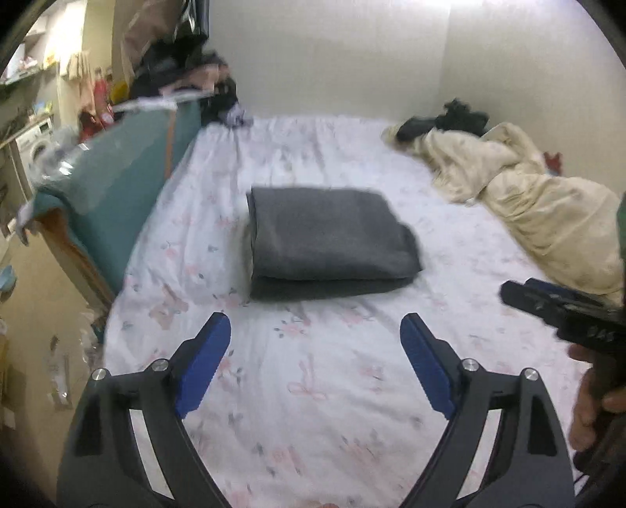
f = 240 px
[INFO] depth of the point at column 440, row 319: 338 millimetres
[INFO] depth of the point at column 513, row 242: 514 millimetres
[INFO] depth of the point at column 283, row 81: 1092 millimetres
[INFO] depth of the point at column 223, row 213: 453 millimetres
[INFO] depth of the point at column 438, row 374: 71 millimetres
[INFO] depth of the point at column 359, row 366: 283 millimetres
